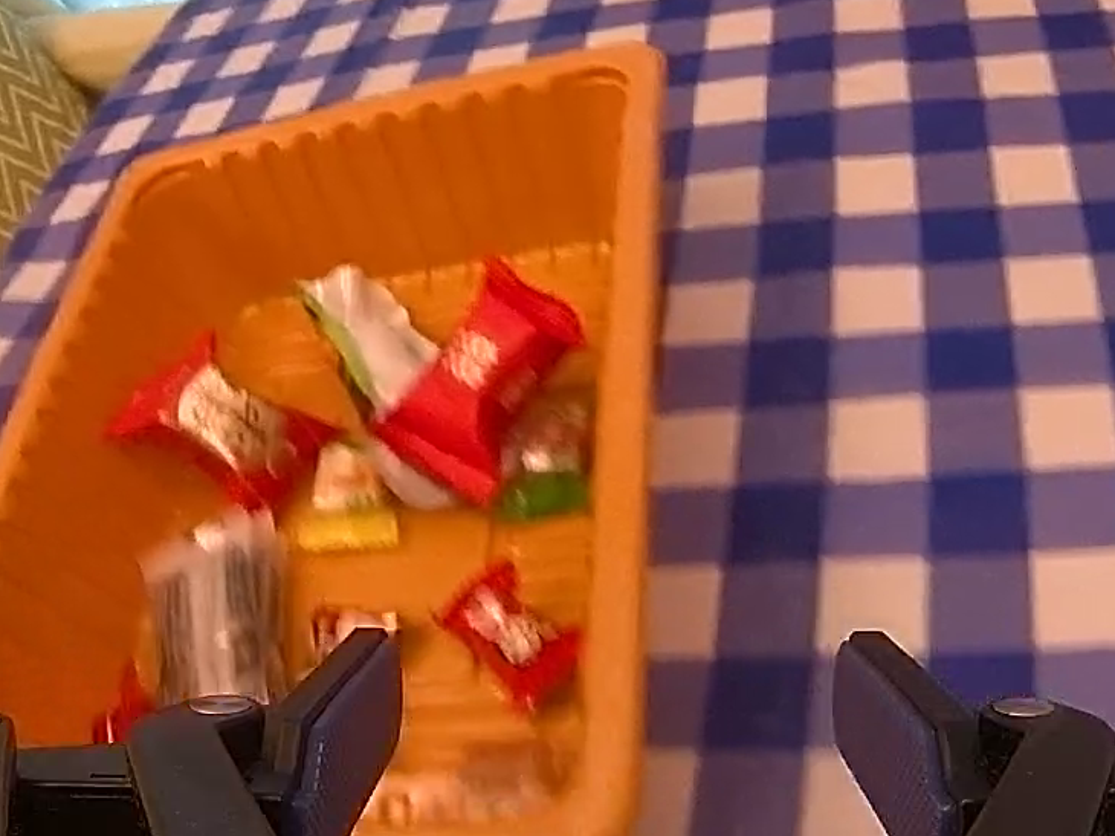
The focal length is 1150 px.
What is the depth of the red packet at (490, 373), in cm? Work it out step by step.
Physical size ≈ 6.4 cm
Opposite edges: (425, 471), (546, 291)
Size in pixels = √((546 − 425)² + (471 − 291)²) = 217 px
Depth = focal length × physical size / size in pixels = 1150 × 6.4 / 217 = 33.9 cm
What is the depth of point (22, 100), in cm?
114.3
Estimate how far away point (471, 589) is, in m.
0.304
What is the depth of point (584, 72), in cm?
37.5
